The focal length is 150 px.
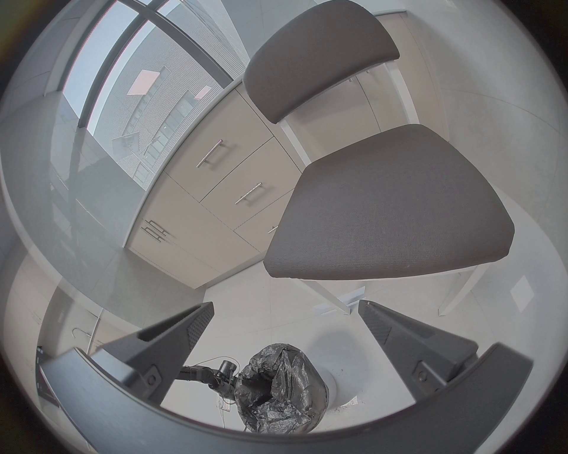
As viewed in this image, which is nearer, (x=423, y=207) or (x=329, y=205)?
(x=423, y=207)

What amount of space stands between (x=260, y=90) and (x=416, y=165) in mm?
413

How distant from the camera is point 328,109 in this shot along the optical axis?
448 mm

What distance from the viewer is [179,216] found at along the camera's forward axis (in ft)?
2.265

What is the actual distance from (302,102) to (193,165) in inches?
18.59

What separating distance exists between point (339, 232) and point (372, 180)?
0.112 meters

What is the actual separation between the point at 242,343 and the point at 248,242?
0.557 m

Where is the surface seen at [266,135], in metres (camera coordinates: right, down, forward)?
(-0.062, -0.331, 0.500)

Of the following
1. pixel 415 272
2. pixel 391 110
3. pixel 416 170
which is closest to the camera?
pixel 415 272

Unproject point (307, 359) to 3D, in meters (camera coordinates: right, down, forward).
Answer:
(0.056, 0.320, 0.294)

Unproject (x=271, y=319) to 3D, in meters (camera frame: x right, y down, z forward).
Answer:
(-0.062, 0.456, 0.686)

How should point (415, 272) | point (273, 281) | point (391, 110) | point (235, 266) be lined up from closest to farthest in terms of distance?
1. point (415, 272)
2. point (391, 110)
3. point (273, 281)
4. point (235, 266)

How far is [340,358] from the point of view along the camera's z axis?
406 mm

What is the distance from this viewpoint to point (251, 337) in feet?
2.203

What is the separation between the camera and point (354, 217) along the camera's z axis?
0.201 meters

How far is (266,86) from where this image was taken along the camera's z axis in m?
0.314

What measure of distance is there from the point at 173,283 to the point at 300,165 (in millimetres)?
1253

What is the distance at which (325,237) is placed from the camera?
0.212m

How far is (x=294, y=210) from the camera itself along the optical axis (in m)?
0.320

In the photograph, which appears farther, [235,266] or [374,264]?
[235,266]

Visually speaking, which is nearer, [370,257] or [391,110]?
[370,257]

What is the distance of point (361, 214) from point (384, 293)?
451 millimetres

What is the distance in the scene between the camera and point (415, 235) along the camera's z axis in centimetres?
12.9
